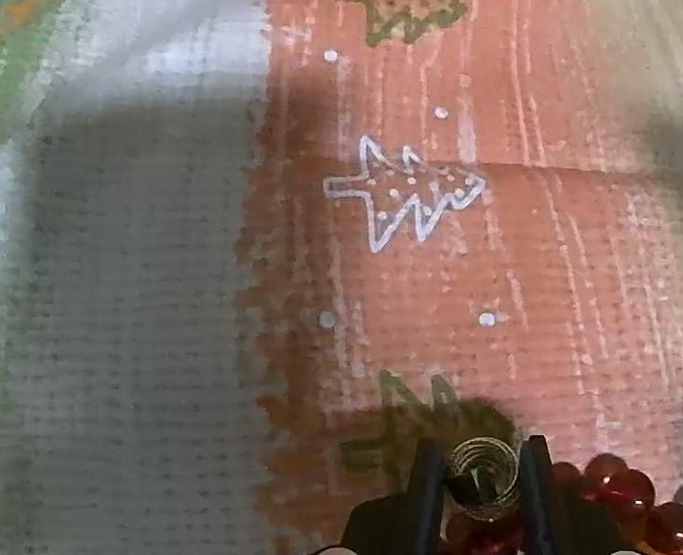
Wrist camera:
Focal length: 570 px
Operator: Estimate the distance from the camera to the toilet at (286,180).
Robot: Not in this picture.
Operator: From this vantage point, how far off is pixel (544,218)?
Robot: 14.9 cm.
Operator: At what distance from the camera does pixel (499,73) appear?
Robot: 16.8 cm.
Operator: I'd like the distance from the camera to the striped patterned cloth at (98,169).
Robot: 14.5 cm.
